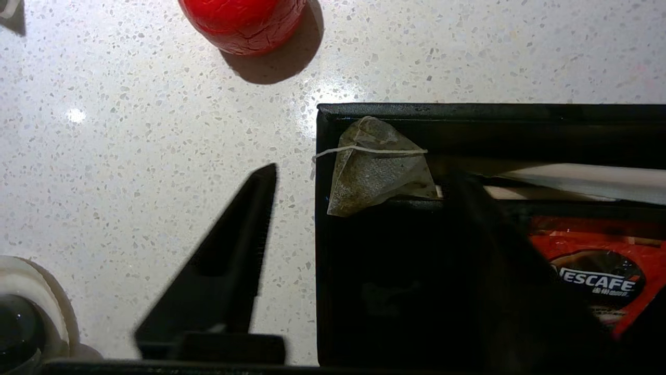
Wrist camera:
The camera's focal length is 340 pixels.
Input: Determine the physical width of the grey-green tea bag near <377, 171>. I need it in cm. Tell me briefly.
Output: The grey-green tea bag near <377, 171> is roughly 3.6 centimetres across.
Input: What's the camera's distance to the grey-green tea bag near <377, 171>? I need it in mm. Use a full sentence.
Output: Seen from the camera, the grey-green tea bag near <377, 171> lies at a depth of 127 millimetres.
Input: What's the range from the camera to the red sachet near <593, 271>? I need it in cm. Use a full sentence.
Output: The z-distance from the camera to the red sachet near <593, 271> is 15.4 centimetres.
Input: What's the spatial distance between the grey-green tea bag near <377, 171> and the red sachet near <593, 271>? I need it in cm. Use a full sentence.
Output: The Euclidean distance from the grey-green tea bag near <377, 171> to the red sachet near <593, 271> measures 11.6 centimetres.
